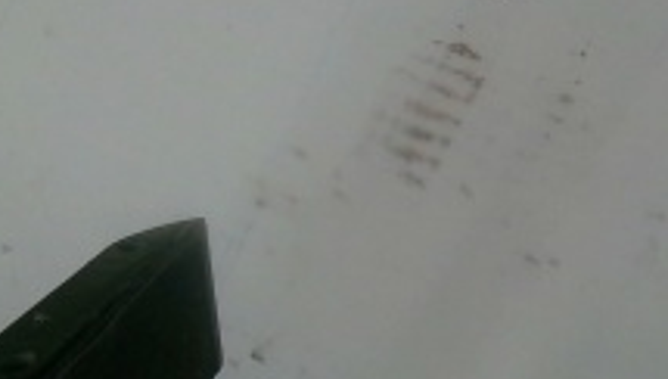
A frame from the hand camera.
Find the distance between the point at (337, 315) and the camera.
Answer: Roughly 33.3 cm.
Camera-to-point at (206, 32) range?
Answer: Roughly 36.5 cm.
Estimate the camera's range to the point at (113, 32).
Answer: Roughly 38.2 cm.
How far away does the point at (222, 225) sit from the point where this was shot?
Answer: Roughly 35.6 cm.
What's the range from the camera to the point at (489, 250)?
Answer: Roughly 31.1 cm.
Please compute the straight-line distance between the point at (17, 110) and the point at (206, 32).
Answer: Roughly 11.7 cm.
